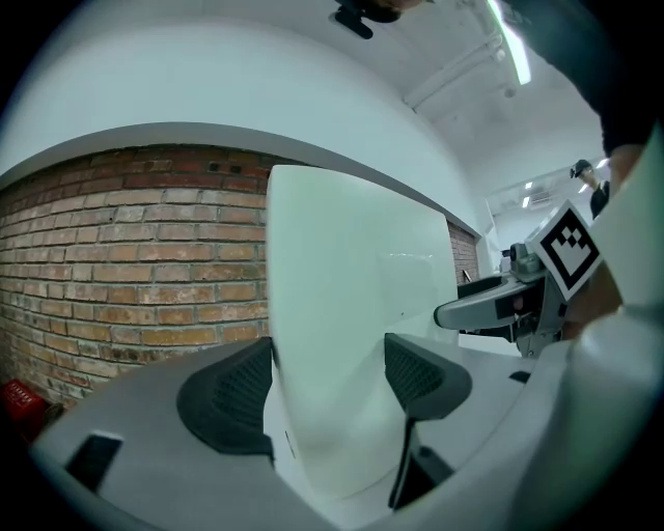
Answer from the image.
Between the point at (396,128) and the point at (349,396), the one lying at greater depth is the point at (396,128).
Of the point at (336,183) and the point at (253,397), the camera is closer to the point at (253,397).
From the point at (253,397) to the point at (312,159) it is 650 millimetres.
